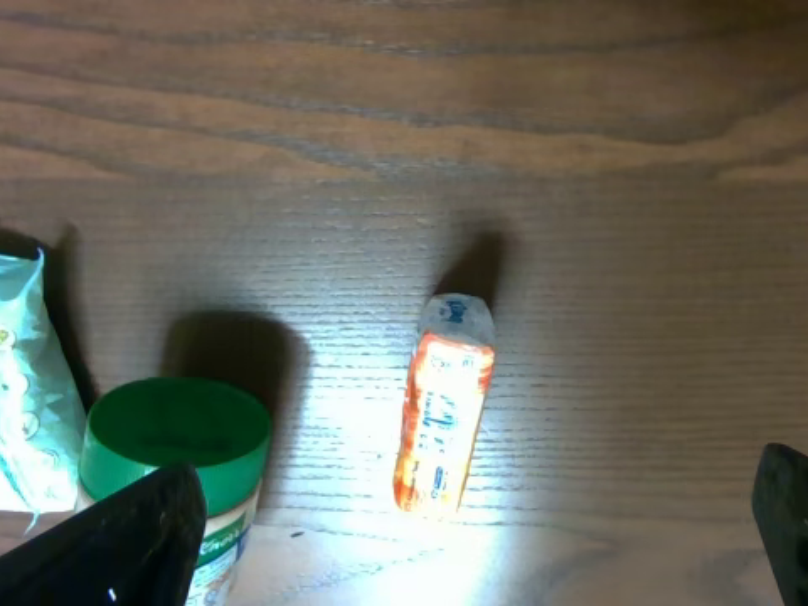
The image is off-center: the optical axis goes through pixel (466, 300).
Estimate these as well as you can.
camera frame (x forward, y left, z up): where is the green-lidded jar relative to the fingertip point, in centimetres?
=> (11.3, 11.6, -1.2)
If the gripper's fingertips are the origin and the axes are the camera's (x forward, y left, z up), what are the green packet's coordinates in centimetres?
=> (12.5, 18.6, -1.3)
